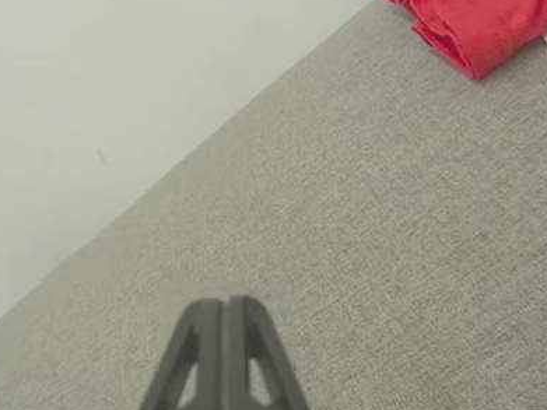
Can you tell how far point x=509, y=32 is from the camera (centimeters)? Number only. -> 27.7
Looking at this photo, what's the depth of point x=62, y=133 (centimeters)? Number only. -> 63.1
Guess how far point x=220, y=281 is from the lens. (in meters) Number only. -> 0.311
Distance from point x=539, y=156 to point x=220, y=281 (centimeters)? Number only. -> 14.3
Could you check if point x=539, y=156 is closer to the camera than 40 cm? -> Yes
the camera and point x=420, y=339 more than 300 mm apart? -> No
